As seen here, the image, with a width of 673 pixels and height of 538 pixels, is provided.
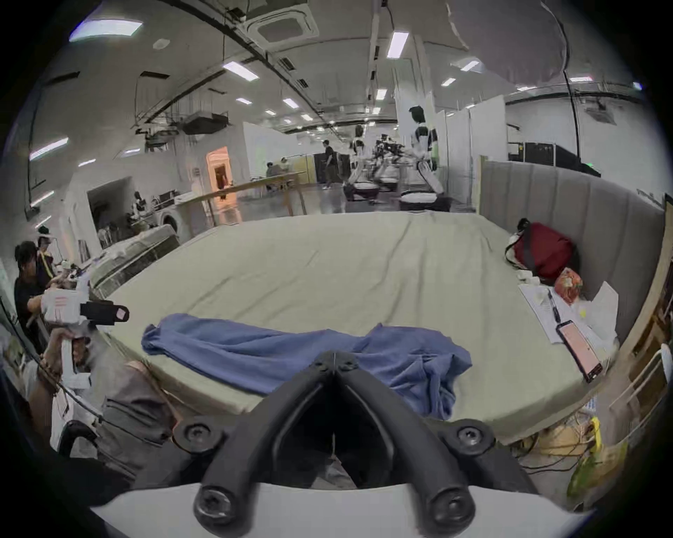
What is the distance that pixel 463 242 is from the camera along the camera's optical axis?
0.665 m

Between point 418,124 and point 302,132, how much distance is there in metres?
6.542

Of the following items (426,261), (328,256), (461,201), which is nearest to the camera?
(426,261)

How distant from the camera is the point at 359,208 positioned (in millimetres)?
3337

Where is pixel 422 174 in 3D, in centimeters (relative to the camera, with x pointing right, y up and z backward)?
(113.4, 126.0, -228.3)

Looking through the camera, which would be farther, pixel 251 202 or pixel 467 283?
pixel 251 202

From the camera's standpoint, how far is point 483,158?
2.824 feet

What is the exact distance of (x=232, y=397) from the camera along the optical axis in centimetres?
24.0

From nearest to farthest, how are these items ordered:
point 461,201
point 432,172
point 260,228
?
point 260,228
point 432,172
point 461,201

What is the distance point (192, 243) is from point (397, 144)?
2362mm

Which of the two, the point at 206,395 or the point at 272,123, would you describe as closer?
the point at 206,395

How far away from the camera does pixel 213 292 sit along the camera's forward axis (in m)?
0.525

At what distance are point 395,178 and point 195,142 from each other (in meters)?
7.661

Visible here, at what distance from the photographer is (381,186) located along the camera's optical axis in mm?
4509

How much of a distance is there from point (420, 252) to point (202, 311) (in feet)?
2.247

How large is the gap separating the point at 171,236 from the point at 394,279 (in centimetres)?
239.8

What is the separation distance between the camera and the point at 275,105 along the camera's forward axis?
586.5 centimetres

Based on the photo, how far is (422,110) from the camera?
1.859 m

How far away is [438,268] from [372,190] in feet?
11.477

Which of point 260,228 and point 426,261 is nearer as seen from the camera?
point 426,261

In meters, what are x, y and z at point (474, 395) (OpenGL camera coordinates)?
(0.204, -0.186, -0.207)

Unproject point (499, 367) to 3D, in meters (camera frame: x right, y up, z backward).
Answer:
(0.273, -0.164, -0.232)

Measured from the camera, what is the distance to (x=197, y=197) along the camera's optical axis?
1996 millimetres
